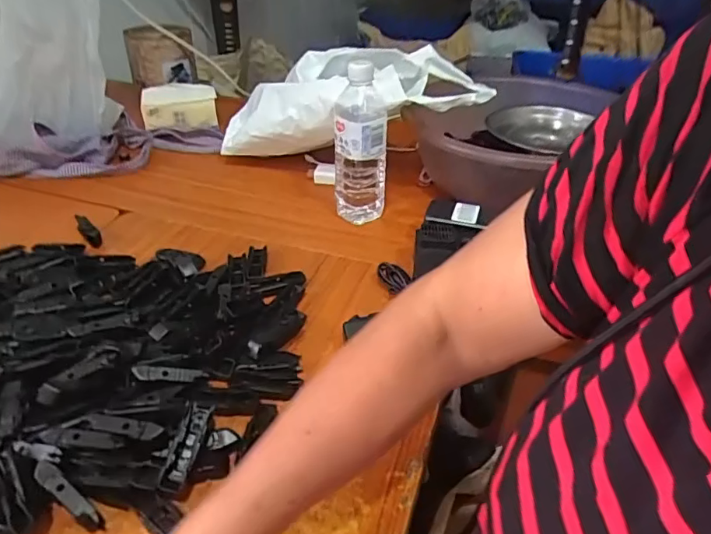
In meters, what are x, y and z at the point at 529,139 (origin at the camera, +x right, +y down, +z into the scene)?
(0.279, -0.204, 0.828)

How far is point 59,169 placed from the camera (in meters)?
0.808

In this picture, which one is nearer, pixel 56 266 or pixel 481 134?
pixel 56 266

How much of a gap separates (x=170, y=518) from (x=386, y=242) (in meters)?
0.414

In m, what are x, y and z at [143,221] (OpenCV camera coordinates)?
(-0.295, -0.063, 0.719)

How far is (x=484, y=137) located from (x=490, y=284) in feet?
2.126

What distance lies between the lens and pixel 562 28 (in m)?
2.200

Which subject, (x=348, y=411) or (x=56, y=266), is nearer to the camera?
(x=348, y=411)

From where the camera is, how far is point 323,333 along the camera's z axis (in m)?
0.547

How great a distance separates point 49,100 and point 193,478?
0.722 metres

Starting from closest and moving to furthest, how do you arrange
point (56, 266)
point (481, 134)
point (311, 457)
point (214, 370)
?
1. point (311, 457)
2. point (214, 370)
3. point (56, 266)
4. point (481, 134)

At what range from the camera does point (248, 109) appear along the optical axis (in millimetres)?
801

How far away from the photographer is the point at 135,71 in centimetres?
104.0

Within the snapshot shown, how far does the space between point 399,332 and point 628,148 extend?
169 millimetres

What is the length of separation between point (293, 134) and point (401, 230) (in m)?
0.226

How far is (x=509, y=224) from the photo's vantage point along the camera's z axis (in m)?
0.311

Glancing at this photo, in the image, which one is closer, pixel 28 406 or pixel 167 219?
pixel 28 406

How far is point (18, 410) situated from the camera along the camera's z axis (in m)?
0.417

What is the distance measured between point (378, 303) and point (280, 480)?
0.989ft

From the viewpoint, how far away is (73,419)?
415mm

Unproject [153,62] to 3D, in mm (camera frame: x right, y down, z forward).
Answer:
(-401, -405, 1025)

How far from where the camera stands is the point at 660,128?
8.44 inches

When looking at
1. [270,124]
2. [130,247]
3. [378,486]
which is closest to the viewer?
[378,486]
